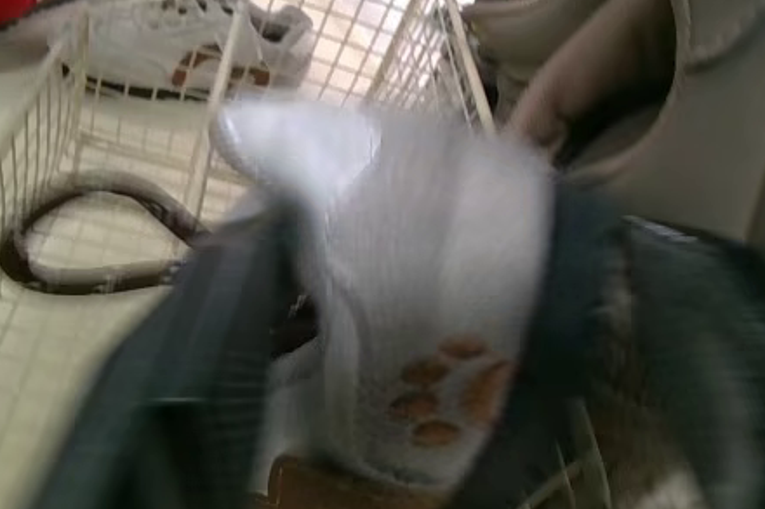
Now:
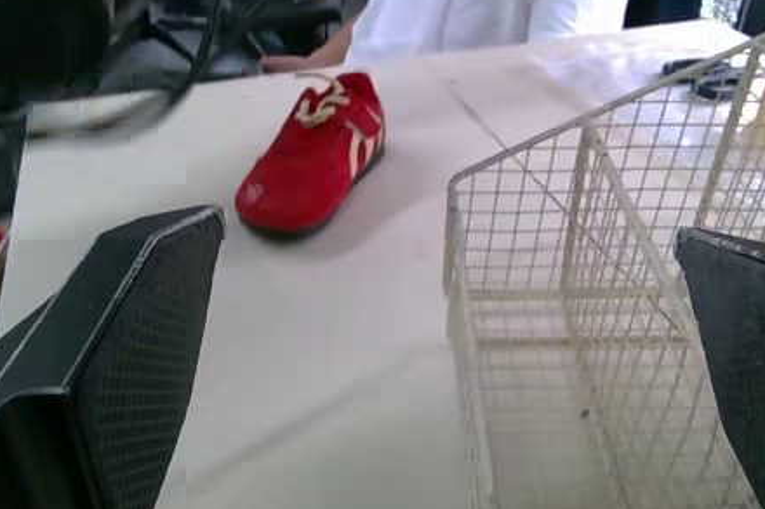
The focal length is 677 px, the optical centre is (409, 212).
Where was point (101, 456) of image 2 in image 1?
on the gripper
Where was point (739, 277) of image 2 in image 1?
on the gripper
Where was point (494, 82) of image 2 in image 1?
out of view
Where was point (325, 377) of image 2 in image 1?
out of view
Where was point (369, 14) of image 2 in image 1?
out of view
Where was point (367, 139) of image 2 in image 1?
out of view
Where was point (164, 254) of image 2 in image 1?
on the gripper
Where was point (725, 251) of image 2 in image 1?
on the gripper
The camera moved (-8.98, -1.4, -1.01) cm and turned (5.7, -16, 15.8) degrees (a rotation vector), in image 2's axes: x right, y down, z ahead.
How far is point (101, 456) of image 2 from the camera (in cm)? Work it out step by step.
In image 1: it moves with the camera, so can't triangulate
Estimated depth ≈ 6.3 cm
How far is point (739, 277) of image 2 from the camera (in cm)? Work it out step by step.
In image 1: it moves with the camera, so can't triangulate
Estimated depth ≈ 8.4 cm
